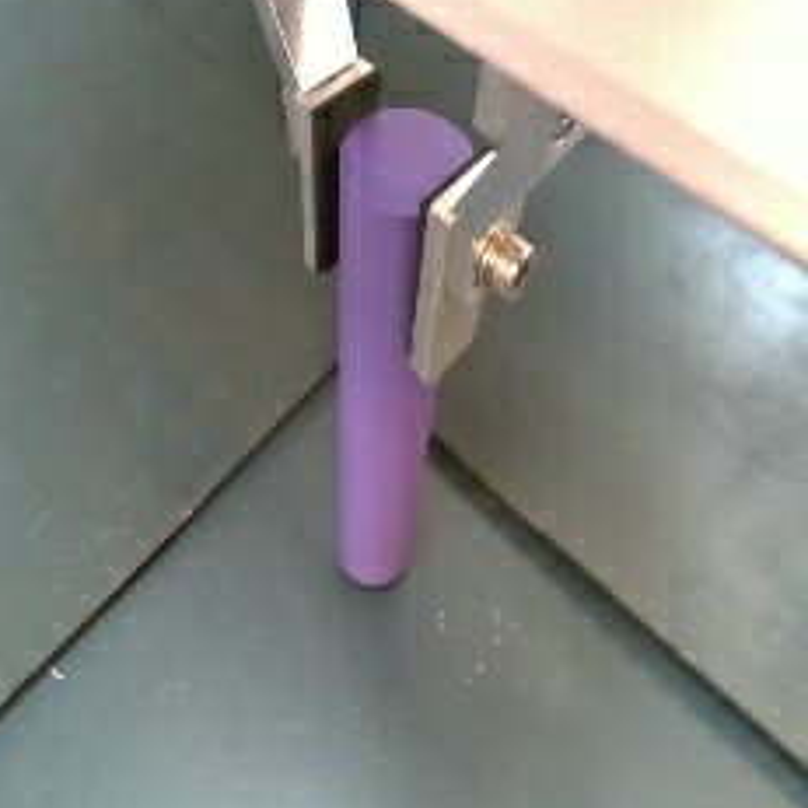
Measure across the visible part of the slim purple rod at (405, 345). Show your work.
True size ≈ 15.2 cm
Edge pixels: (405, 110), (405, 568)
Apparent size = 568 - 110 = 458 px
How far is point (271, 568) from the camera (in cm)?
25.5
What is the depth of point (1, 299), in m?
0.219
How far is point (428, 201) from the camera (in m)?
0.130
